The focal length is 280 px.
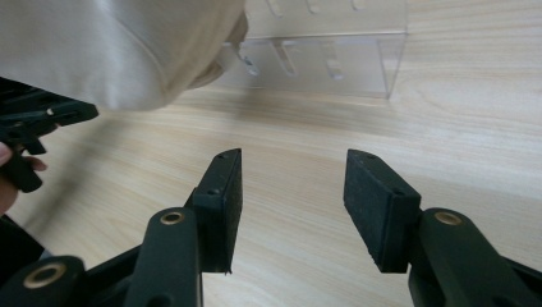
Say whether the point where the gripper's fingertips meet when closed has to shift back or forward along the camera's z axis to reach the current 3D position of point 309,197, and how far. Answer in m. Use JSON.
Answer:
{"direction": "forward", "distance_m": 0.104}

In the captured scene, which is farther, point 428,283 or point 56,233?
point 56,233

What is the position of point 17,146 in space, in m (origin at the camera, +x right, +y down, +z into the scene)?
(-0.307, -0.008, 0.335)

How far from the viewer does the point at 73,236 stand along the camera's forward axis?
33.8 cm

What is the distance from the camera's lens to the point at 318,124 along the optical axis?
0.237m

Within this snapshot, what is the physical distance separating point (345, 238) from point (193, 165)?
168mm

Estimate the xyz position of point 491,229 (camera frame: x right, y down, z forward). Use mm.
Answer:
(127, 44, 159)

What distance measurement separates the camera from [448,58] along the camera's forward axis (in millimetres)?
206

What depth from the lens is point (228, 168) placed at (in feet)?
0.287

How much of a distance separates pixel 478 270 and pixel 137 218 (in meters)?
0.309

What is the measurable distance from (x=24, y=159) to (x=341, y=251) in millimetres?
398

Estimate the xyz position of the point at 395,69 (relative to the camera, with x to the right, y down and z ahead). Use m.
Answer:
(0.100, -0.067, 0.221)

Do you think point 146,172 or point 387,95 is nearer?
point 387,95

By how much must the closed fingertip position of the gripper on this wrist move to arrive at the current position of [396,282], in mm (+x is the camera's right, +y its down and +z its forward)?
(69, 73, 58)

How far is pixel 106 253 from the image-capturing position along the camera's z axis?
11.76 inches

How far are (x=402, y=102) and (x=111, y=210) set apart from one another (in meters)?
0.323

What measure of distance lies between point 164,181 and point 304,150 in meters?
0.161

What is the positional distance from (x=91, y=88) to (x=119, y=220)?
199mm

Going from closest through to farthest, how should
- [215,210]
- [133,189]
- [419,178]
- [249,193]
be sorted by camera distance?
[215,210] < [419,178] < [249,193] < [133,189]

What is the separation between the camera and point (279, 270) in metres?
0.206

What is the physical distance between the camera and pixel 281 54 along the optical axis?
0.213 meters

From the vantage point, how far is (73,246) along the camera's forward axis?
1.084ft

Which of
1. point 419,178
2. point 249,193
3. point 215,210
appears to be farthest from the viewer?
point 249,193

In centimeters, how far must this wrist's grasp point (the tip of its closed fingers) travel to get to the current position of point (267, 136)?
14.6

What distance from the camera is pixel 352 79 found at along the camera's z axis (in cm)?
20.9

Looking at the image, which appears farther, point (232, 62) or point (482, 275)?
point (232, 62)

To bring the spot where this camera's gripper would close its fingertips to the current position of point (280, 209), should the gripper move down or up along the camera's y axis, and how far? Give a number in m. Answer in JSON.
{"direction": "down", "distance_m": 0.039}
